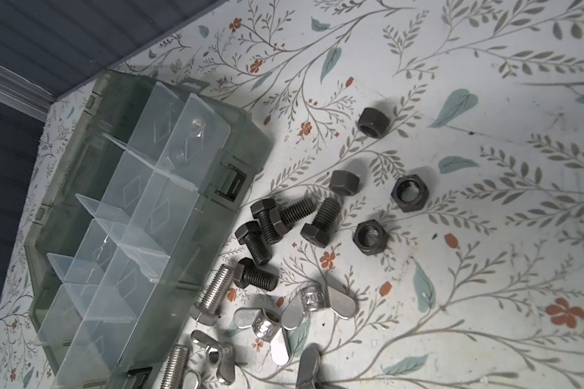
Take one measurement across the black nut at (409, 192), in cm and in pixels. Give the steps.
True size: about 2.4 cm
Edges: (398, 178), (422, 208)
Size in pixels = sqrt((422 - 398)^2 + (208 - 178)^2) = 38 px
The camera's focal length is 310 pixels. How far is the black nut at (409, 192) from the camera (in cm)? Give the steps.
Depth = focal length * true size / size in pixels = 310 * 2.4 / 38 = 19.6 cm
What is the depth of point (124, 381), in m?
0.263
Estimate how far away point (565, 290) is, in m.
0.160
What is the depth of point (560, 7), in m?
0.189
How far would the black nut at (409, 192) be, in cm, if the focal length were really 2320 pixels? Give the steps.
Depth = focal length * true size / size in pixels = 2320 * 2.4 / 38 = 146.5 cm
